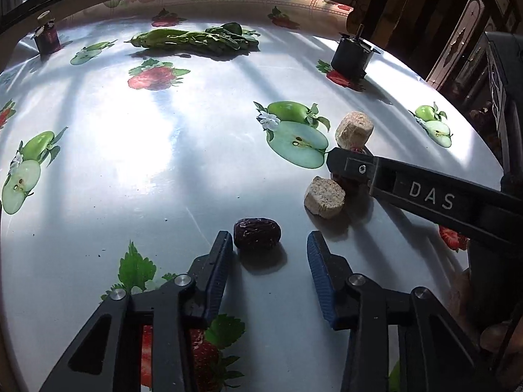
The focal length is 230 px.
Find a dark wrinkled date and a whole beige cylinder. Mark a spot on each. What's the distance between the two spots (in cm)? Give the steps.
Dark wrinkled date: at (257, 233), depth ≈ 12.0 cm
Whole beige cylinder: at (324, 196), depth ≈ 14.5 cm
Gap in the image plane ≈ 4.6 cm
Depth gap = 14.5 - 12.0 = 2.5 cm
Straight-line distance = √(gap in the image plane² + depth gap²) = √(4.6² + 2.5²) = 5.2 cm
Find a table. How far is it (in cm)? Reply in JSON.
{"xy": [161, 158], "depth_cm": 15.2}
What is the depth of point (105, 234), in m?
0.11
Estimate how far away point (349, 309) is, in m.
0.07
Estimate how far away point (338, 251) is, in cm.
14.1
